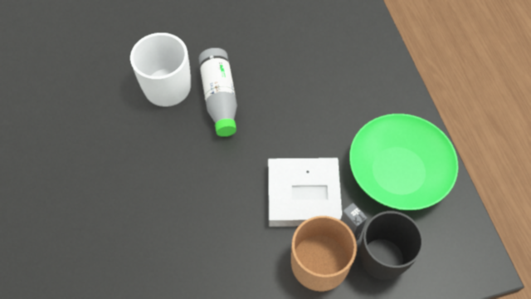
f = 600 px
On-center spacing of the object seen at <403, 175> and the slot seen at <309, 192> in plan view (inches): 5.6
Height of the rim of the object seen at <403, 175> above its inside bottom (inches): 1.4
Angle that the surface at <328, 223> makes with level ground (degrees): 89
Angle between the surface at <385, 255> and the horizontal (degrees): 0
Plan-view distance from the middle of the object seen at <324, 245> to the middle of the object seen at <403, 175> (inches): 7.3
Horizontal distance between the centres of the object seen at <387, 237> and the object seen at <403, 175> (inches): 5.5
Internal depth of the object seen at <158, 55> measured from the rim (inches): 3.2
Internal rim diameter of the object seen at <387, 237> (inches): 2.8
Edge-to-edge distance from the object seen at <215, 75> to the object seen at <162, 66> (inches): 0.7
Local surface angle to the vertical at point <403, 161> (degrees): 90
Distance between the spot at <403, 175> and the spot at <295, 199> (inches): 6.6
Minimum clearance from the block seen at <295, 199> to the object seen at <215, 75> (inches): 2.8
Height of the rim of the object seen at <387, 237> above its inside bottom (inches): 3.2
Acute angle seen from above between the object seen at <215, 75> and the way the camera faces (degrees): 10
